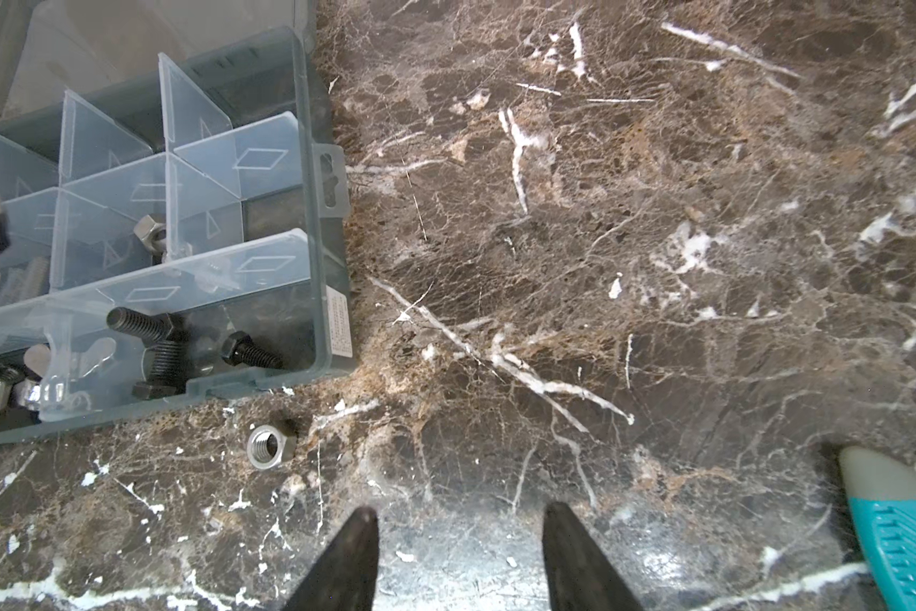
| the nut at (150, 231) lateral side relative to the gripper | Left |
| Cam view up-or-down from the tool axis for the nut at (150, 231) | Up |
| fingers to the nut at (150, 231) forward along the approach axis | 172 mm |
